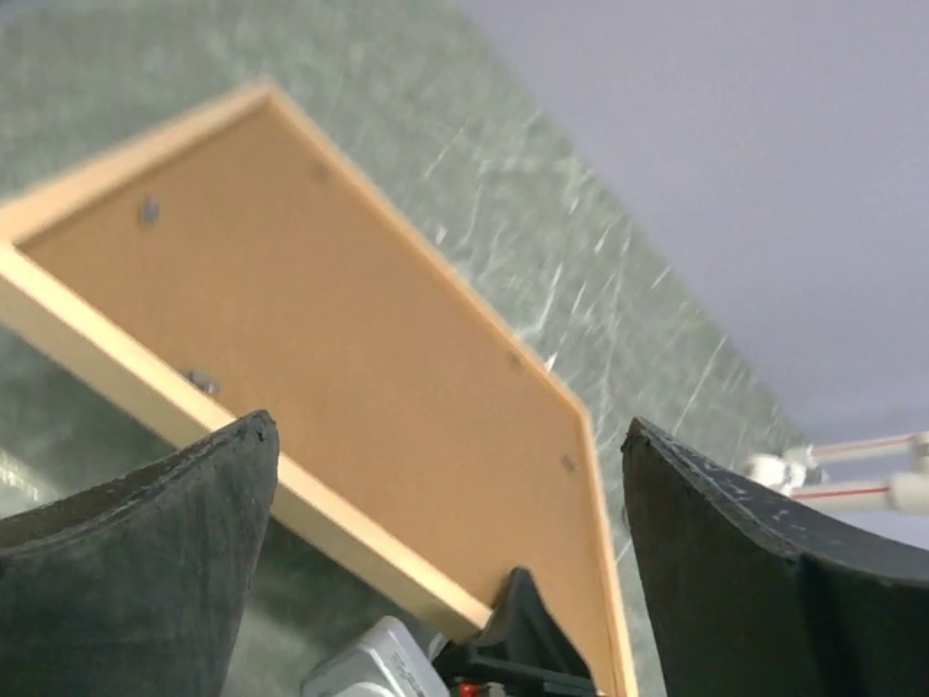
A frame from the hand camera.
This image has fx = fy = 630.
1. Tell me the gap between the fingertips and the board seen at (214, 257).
24.1 cm
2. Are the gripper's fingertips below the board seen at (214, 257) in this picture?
yes
